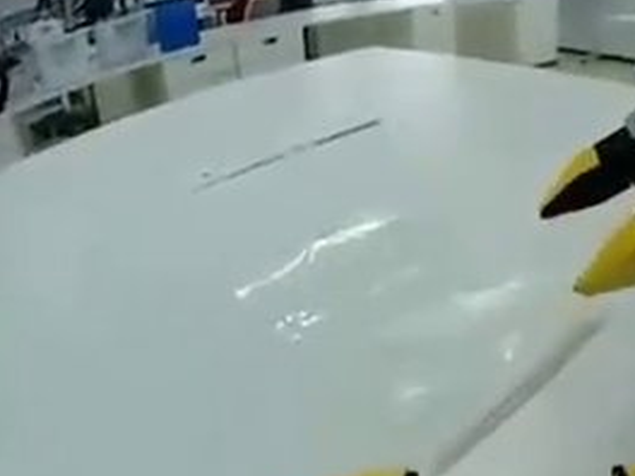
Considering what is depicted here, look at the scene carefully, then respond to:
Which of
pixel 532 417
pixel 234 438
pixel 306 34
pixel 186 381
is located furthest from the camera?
pixel 306 34

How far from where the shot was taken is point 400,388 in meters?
0.28

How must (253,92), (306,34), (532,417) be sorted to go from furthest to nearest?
(306,34)
(253,92)
(532,417)

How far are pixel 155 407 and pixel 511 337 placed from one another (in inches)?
9.32

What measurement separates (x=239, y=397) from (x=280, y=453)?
0.05 m

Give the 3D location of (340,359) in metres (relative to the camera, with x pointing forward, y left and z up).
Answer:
(0.318, -0.012, -0.076)

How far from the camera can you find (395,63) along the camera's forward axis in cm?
116.2

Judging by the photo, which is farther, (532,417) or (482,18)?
(482,18)

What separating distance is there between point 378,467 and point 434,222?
0.841 feet

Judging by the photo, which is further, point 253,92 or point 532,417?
point 253,92

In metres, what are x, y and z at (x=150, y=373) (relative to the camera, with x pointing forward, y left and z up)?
(0.341, 0.125, -0.091)

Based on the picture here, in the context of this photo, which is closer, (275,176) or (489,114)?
(275,176)

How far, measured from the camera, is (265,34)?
2544 mm

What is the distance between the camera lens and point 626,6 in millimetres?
3849

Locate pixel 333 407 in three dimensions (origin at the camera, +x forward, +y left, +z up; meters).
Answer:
(0.283, -0.005, -0.096)

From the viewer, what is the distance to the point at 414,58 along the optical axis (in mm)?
1190

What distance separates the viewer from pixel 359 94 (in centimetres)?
92.4

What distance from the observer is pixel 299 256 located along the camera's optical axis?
44.0 cm

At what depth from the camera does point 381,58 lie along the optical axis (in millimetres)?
1248

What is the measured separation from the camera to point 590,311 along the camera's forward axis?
0.30 m

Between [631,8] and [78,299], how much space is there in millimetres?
5090

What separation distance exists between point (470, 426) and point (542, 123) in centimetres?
53.1

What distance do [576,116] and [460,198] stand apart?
1.047 feet
